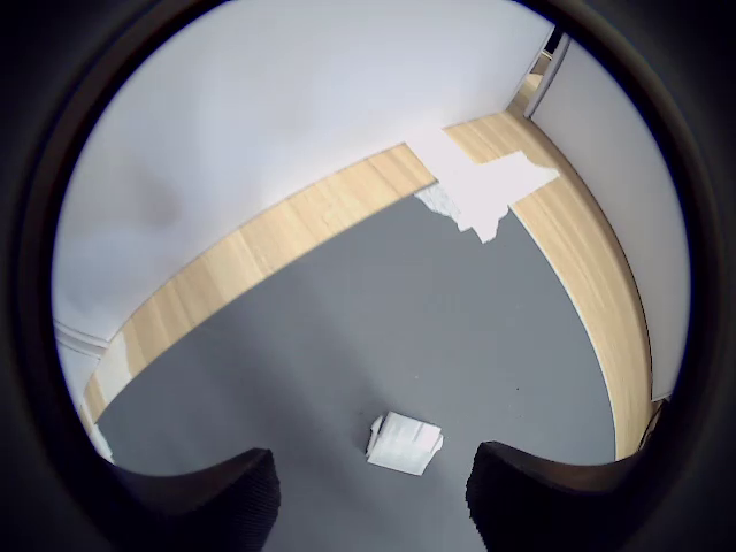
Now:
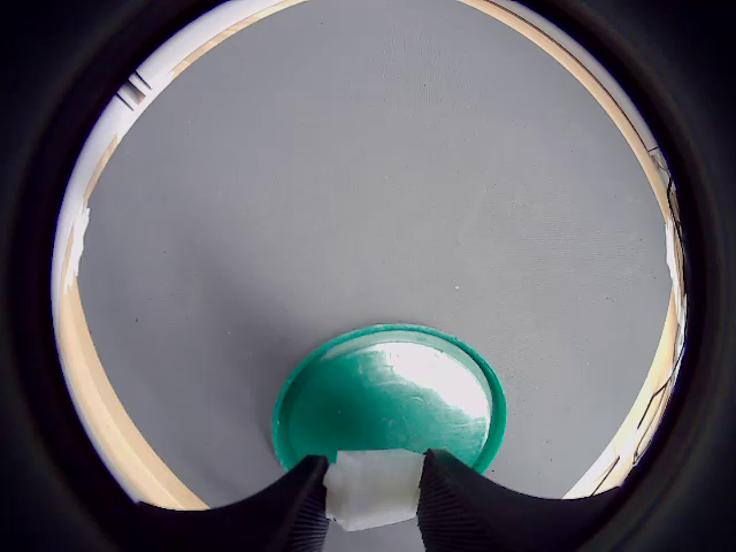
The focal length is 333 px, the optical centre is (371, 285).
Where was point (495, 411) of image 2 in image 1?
out of view
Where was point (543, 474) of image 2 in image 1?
out of view
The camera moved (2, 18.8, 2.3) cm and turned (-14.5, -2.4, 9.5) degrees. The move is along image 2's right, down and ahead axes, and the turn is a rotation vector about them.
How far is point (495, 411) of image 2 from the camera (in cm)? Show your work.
Same point in image 1: out of view, so can't triangulate
Depth by eye ≈ 10.3 cm
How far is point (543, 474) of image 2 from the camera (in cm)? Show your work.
Same point in image 1: out of view, so can't triangulate
Depth by eye ≈ 10.6 cm
